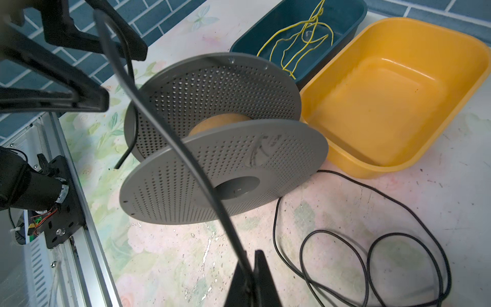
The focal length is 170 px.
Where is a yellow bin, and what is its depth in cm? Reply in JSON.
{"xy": [386, 96], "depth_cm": 29.6}
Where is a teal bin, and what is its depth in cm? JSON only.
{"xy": [343, 15], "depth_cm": 34.5}
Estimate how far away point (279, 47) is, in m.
0.395
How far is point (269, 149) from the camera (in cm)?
13.5
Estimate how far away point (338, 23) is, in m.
0.361
